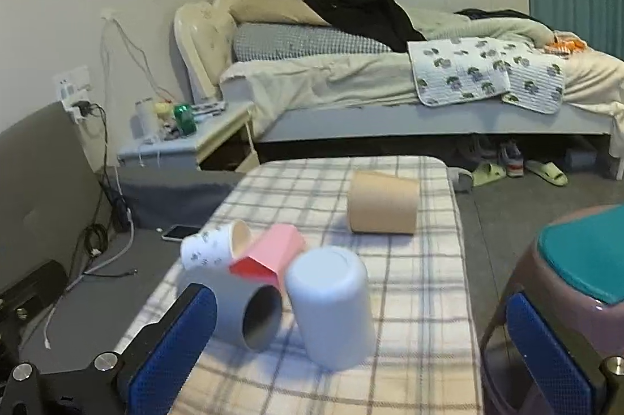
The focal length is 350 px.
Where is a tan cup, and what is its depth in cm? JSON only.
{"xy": [384, 202], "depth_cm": 43.3}
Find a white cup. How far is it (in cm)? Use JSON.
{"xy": [210, 247], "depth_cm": 38.6}
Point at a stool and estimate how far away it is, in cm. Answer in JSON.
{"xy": [613, 271], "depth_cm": 40.0}
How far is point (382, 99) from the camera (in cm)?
142.5
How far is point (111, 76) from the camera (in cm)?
99.9
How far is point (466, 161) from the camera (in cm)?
165.8
